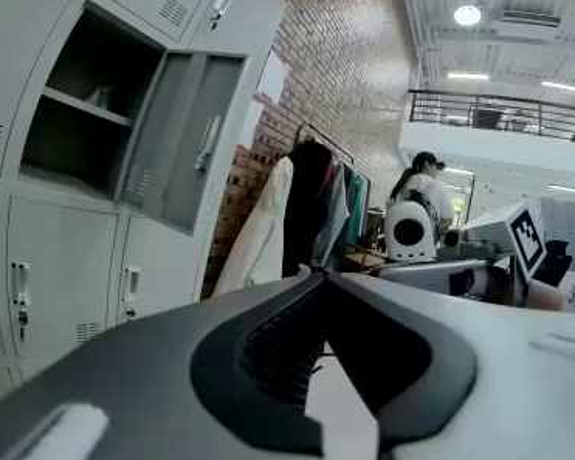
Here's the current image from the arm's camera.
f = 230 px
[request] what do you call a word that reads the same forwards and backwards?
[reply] It's called a palindrome.
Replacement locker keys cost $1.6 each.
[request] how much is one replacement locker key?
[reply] A replacement locker key costs $1.6.
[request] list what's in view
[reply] Grey lockers, a rack of clothes, a brick wall, a person in a cap, a black-and-white marker, a railing, ceiling lights and the gripper.
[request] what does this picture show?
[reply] A wide-angle gripper view of an indoor space with grey metal lockers, clothes hanging along a brick wall, and a person in a cap standing in the background.
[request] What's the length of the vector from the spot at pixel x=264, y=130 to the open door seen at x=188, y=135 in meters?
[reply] 1.130
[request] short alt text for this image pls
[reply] Gripper view beside lockers and hanging clothes
